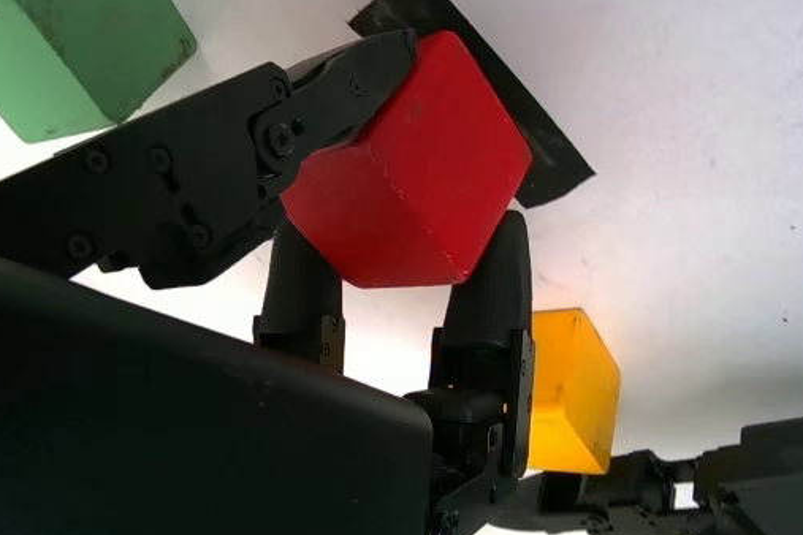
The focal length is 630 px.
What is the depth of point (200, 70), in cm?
21.8
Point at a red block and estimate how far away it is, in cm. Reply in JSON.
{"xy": [387, 227], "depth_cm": 13.5}
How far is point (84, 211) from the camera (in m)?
0.074
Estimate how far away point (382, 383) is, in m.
0.350
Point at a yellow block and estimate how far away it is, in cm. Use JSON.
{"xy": [577, 383], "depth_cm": 22.1}
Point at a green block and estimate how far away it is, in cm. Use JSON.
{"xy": [73, 32], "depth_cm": 17.0}
